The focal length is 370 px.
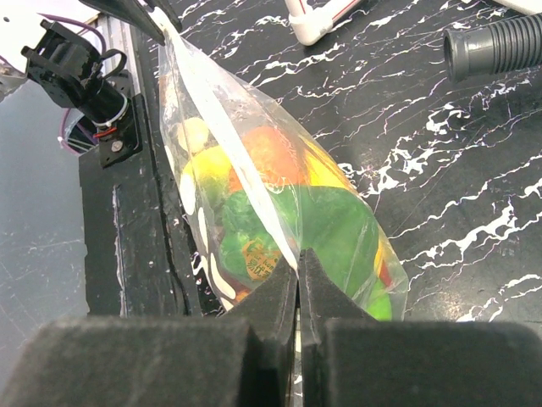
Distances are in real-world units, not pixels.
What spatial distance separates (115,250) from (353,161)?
32.4cm

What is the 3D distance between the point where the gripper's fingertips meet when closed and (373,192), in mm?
258

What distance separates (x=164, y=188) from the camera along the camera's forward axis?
52.4cm

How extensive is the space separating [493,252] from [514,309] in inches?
2.02

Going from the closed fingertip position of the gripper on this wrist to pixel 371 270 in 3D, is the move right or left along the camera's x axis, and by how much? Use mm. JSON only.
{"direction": "right", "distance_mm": 40}

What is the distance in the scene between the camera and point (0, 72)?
2.634 feet

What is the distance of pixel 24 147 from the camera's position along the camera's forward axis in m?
0.695

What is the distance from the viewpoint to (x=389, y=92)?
432 millimetres

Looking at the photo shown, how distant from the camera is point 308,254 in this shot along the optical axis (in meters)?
0.132

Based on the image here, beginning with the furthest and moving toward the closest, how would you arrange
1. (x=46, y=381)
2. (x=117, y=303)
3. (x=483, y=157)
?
(x=117, y=303) > (x=483, y=157) > (x=46, y=381)

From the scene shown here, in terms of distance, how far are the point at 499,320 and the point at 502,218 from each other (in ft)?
0.305

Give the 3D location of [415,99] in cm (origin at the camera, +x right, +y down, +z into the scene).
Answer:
(16.8, -12.1, 41.4)

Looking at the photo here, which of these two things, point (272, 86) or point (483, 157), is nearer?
point (483, 157)

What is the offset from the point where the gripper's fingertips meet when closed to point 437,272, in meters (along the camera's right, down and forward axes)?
(0.142, 0.043, 0.176)

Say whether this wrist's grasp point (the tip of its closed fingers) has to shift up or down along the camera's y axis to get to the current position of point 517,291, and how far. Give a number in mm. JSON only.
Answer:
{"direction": "down", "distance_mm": 54}

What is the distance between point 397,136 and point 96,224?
417 mm

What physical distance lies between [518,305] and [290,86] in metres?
0.370

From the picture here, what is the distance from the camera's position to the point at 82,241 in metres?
0.526

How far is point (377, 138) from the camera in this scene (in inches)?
16.19

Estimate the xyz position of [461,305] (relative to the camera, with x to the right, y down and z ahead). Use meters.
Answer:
(0.166, 0.089, 0.305)

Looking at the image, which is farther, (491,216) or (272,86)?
(272,86)

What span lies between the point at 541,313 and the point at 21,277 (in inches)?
24.78

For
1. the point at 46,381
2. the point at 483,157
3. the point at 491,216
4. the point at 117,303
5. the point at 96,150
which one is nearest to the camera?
the point at 46,381

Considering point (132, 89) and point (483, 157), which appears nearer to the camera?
point (483, 157)

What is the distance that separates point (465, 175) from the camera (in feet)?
1.155

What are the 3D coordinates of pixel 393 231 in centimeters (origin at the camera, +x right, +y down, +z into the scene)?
(12.3, 2.8, 35.8)

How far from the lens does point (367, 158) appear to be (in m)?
0.406
